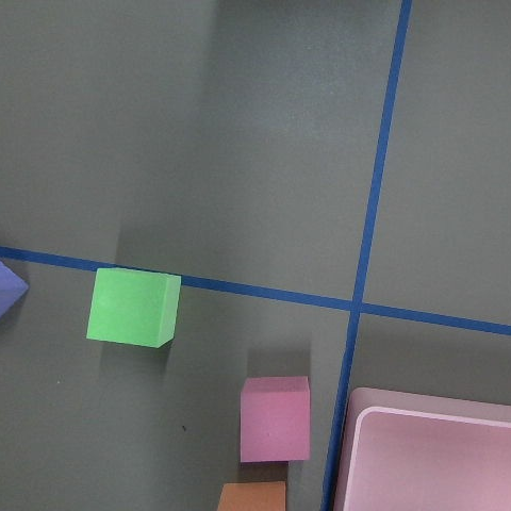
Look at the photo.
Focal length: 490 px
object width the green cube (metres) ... 0.07
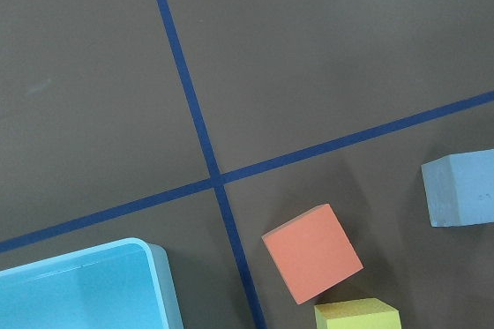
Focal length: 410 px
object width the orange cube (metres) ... 0.06
